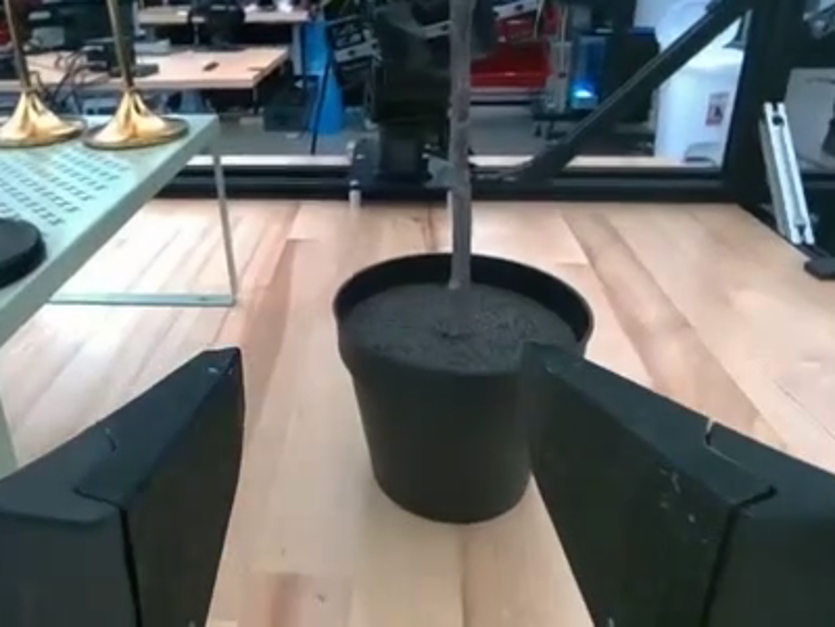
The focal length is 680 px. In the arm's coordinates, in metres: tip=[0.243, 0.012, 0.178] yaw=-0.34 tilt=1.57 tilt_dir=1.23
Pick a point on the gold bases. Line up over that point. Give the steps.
Gold bases: pixel (28, 122)
Going straight down, the gripper lands: below the image
Error right in the image ~ -0.202 m
Error up in the image ~ 0.337 m
Image right, in the arm's axes = (cos(yaw), sin(yaw)) = (cos(-0.34), sin(-0.34)) = (0.943, -0.333)
Image up, in the arm's axes = (-sin(yaw), cos(yaw)) = (0.333, 0.943)
Move = error right * image right + error up * image up = -0.202 * (0.943, -0.333) + 0.337 * (0.333, 0.943) = (-0.078, 0.385) m
Goal = tip + move = (0.243, 0.012) + (-0.078, 0.385) = (0.165, 0.397) m
Distance to move = sqrt((-0.078)**2 + 0.385**2) = 0.393 m
Lined up before the move (within 0.02 m)? 0.393 >= 0.02, so no
